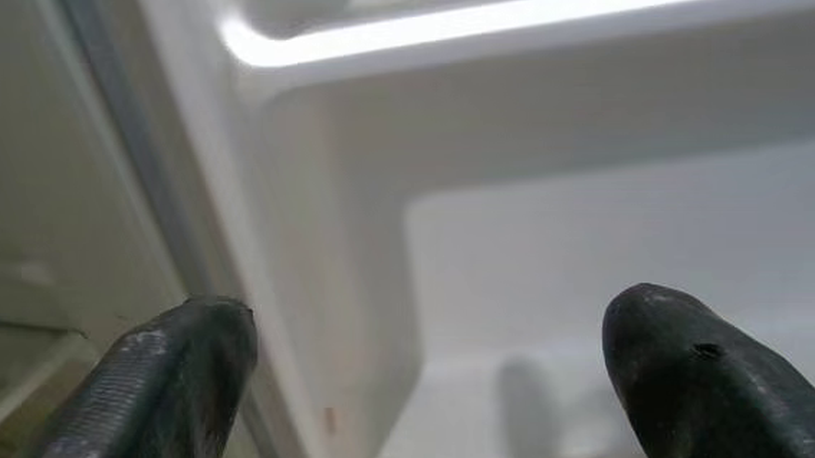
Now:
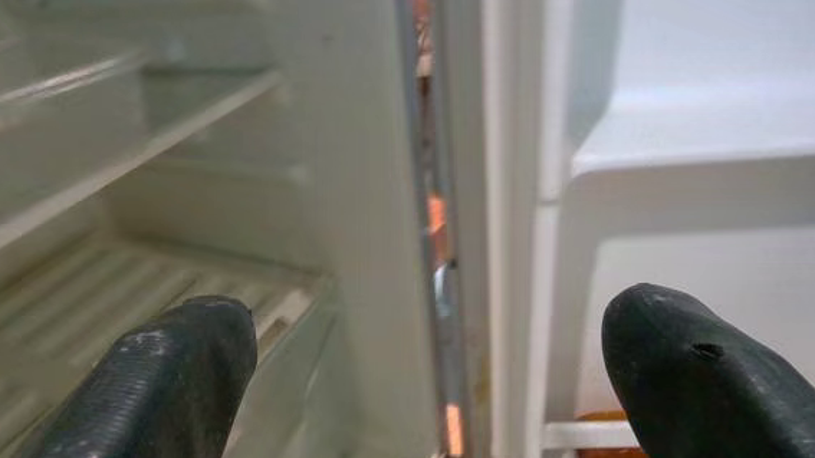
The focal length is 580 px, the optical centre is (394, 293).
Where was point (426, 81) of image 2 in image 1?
hidden
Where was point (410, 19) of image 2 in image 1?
hidden
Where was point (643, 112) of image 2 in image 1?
[468, 396]
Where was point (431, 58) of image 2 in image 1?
hidden
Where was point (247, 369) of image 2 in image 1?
on the gripper
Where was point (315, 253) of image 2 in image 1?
out of view
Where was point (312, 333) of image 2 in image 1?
out of view
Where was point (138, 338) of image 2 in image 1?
on the gripper
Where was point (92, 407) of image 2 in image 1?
on the gripper
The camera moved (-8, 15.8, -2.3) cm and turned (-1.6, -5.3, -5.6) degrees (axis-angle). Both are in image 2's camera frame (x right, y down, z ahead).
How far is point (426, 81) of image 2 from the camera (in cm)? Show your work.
Same point in image 1: hidden, so can't triangulate
Depth by eye ≈ 37.8 cm
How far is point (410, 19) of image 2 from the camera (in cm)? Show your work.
Same point in image 1: hidden, so can't triangulate
Depth by eye ≈ 35.3 cm
